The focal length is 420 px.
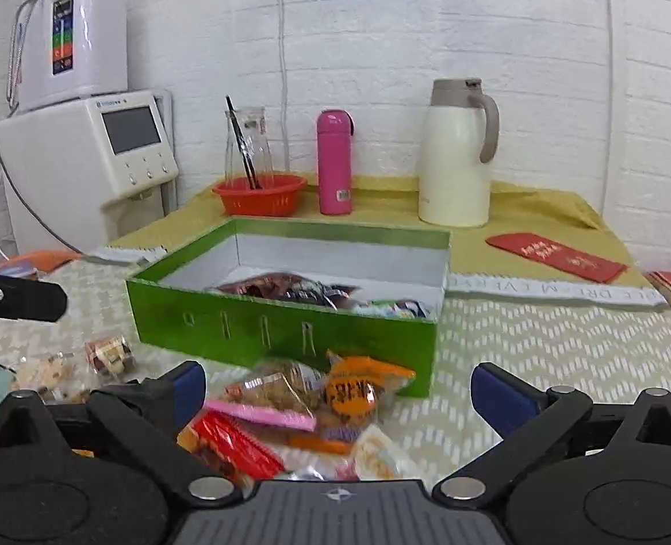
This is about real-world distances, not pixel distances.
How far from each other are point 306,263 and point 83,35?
705 millimetres

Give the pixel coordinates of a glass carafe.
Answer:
(260, 156)

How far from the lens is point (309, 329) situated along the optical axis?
0.32m

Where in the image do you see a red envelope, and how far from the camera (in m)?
[555, 257], 0.567 m

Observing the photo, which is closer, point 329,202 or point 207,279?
point 207,279

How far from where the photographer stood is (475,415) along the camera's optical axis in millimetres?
288

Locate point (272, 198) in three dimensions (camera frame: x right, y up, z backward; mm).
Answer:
(-114, 134, -761)

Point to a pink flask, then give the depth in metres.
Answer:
(334, 161), 0.783 metres

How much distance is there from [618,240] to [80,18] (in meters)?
1.17

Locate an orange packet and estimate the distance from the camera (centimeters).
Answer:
(359, 388), 27.0 centimeters

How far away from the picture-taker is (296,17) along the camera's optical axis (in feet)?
2.54

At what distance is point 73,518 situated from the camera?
0.04m

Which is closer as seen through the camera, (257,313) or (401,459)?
(401,459)

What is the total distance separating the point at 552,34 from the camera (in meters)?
0.65

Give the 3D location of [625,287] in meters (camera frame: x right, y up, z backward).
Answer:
(0.374, -0.023, -0.464)

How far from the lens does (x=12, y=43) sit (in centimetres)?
64.7

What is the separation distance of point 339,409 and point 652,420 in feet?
0.70

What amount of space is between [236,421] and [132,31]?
40.39 inches

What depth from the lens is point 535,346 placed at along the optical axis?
36.7 centimetres

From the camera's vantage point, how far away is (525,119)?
2.410ft

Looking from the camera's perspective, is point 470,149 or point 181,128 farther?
point 181,128

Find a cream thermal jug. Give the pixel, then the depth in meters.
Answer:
(457, 156), 0.686 meters
